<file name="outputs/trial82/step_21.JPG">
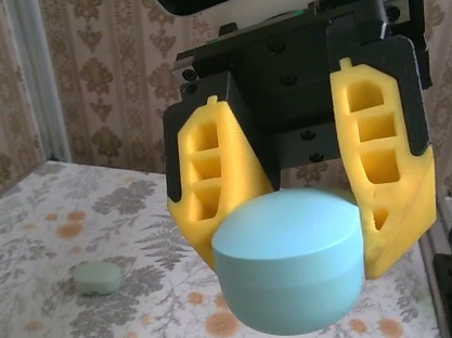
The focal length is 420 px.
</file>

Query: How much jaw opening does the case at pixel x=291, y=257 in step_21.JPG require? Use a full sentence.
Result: In reality, the case at pixel x=291, y=257 in step_21.JPG is 3.8 centimeters wide.
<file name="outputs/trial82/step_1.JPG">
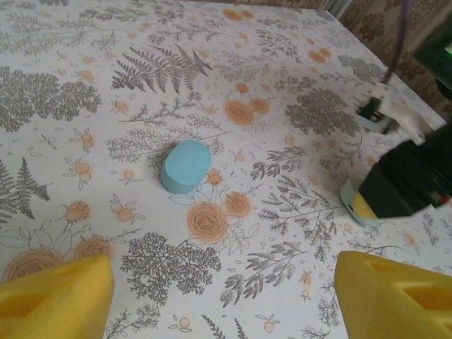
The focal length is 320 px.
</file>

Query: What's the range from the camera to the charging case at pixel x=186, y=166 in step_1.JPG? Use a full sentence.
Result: The image puts the charging case at pixel x=186, y=166 in step_1.JPG at a depth of 30.7 centimeters.
